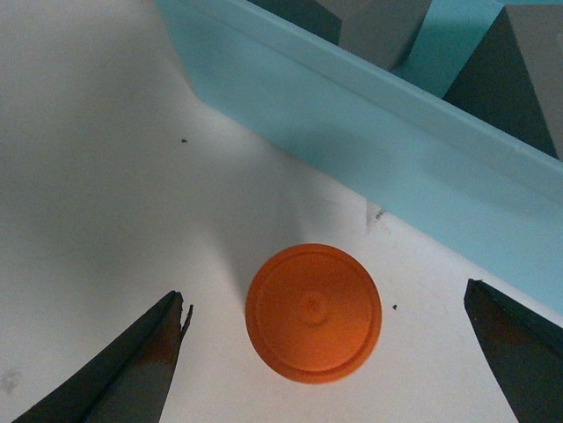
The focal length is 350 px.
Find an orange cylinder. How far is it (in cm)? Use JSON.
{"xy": [314, 312], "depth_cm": 11.6}
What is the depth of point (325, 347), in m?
0.113
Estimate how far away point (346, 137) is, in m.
0.175
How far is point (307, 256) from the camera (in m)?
0.123
